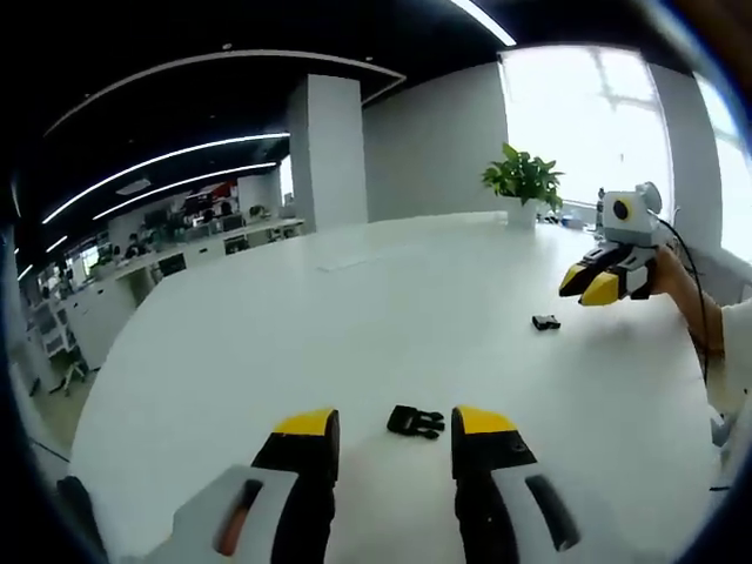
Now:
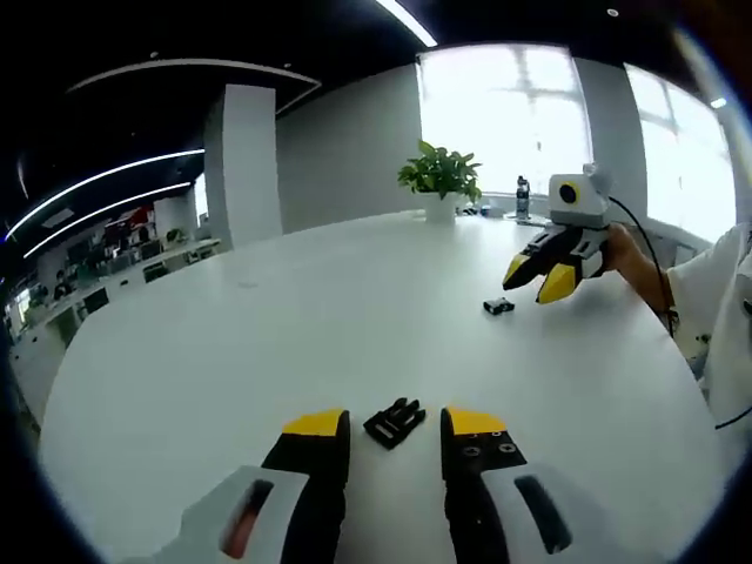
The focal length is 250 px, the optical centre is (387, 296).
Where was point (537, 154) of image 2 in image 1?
[620, 166]
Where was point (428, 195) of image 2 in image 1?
[510, 199]
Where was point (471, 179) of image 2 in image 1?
[553, 187]
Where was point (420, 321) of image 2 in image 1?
[474, 325]
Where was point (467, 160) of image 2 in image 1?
[549, 167]
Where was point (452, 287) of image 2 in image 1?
[514, 297]
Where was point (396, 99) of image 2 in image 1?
[480, 97]
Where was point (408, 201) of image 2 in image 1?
[492, 202]
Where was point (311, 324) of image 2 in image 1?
[379, 313]
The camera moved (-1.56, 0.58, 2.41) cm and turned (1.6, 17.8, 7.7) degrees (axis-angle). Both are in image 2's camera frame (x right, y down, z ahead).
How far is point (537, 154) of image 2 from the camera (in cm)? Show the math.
Same point in image 1: (620, 166)
Lens distortion: too large to triangulate
Depth: about 174.8 cm
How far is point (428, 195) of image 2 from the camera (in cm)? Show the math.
Same point in image 1: (510, 199)
Lens distortion: too large to triangulate
Depth: about 97.3 cm
